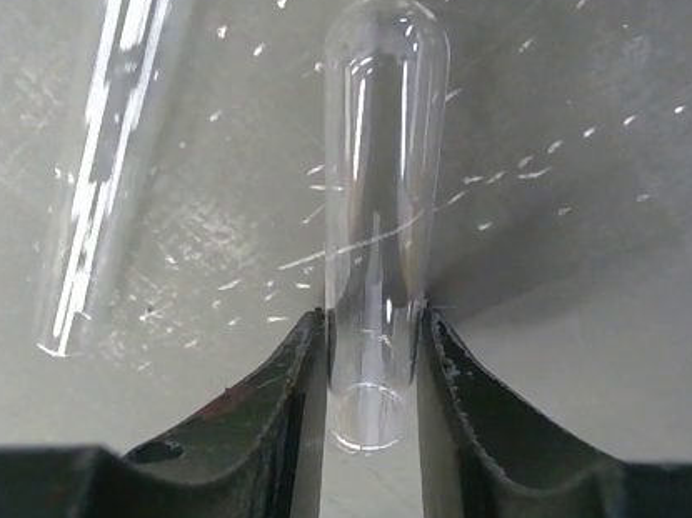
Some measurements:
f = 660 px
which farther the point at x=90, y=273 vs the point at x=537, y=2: point at x=90, y=273
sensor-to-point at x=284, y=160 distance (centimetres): 13.0
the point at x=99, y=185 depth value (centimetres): 14.2
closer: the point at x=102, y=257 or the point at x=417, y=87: point at x=417, y=87
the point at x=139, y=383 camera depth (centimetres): 18.4
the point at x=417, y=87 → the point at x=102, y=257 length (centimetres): 8.6
